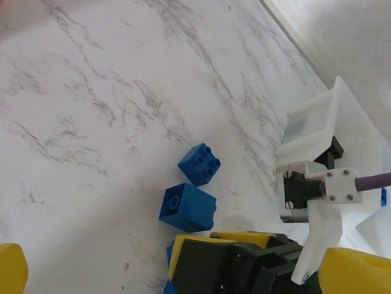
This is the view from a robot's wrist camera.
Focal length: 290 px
camera to the blue legos near <186, 208> distance pls
[millimetres]
=> 252 millimetres
lateral delta fingertips to the blue legos near <186, 208>
[millimetres]
=> right: 12 millimetres
